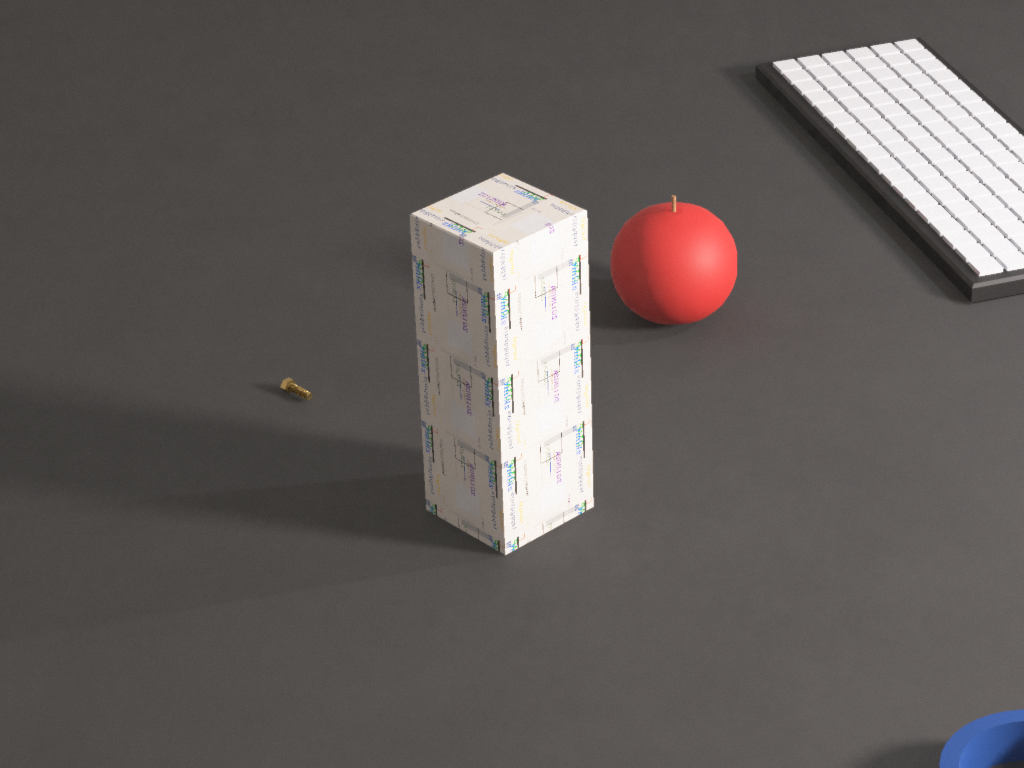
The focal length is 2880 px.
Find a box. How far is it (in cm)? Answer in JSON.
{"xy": [504, 360], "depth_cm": 150.3}
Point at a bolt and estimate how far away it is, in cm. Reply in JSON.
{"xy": [292, 387], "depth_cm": 171.4}
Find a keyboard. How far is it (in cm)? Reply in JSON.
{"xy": [919, 153], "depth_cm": 193.8}
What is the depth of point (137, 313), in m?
1.810
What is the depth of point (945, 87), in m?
2.019
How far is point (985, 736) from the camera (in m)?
1.380
